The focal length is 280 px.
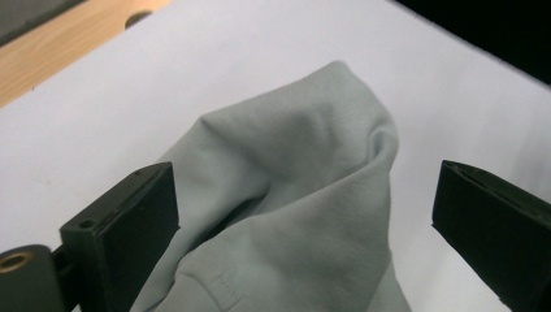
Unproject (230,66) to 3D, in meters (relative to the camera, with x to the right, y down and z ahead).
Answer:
(-0.050, -0.099, 0.311)

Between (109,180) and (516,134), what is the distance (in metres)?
0.418

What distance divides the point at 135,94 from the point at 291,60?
17.1 centimetres

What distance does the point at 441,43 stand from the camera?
1.149 ft

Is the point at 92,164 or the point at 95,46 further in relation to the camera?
the point at 95,46

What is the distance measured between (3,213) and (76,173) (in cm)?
6.0

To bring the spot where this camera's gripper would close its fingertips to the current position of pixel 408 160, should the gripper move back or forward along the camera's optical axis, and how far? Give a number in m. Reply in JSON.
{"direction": "forward", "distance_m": 0.170}

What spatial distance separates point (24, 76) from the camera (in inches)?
11.71

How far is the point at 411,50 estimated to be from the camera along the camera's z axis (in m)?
0.343

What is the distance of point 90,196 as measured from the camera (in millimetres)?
243

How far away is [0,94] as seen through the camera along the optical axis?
285 millimetres

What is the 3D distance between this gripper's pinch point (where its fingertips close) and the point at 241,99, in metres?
0.200

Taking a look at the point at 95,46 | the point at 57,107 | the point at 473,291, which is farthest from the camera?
the point at 95,46

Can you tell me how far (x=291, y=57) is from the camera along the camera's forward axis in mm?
324

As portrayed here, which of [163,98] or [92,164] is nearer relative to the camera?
[92,164]

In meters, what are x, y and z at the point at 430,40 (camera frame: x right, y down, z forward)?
(0.194, -0.144, 0.351)

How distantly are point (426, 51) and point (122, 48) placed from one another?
13.96 inches

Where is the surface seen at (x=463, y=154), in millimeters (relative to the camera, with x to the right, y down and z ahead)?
(195, -2, 292)

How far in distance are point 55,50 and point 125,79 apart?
10.5cm

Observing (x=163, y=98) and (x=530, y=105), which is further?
(x=530, y=105)

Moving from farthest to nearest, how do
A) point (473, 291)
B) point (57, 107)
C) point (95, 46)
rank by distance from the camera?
point (95, 46) → point (57, 107) → point (473, 291)

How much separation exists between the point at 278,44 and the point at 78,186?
9.87 inches

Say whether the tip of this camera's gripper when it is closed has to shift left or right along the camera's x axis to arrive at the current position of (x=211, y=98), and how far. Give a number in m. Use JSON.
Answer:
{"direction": "left", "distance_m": 0.077}

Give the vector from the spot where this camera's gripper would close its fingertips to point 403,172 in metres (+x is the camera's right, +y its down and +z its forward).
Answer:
(0.117, 0.008, 0.165)

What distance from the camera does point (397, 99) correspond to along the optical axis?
1.024 feet

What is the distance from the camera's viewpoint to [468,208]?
0.074 metres

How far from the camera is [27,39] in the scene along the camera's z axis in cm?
32.1
